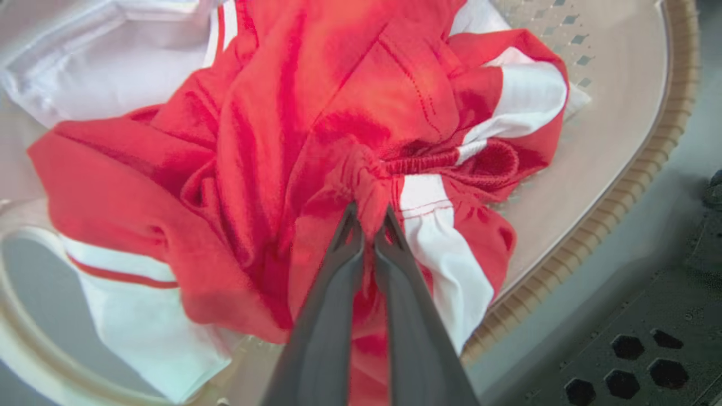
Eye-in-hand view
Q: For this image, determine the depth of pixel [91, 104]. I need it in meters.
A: approximately 0.141 meters
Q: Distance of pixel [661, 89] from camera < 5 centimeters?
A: no
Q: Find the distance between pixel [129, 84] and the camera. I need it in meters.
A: approximately 0.151 meters
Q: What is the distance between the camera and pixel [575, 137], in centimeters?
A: approximately 15.1 centimeters
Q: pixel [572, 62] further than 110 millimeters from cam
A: yes
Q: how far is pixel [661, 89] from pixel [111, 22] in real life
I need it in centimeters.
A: approximately 27.6 centimeters
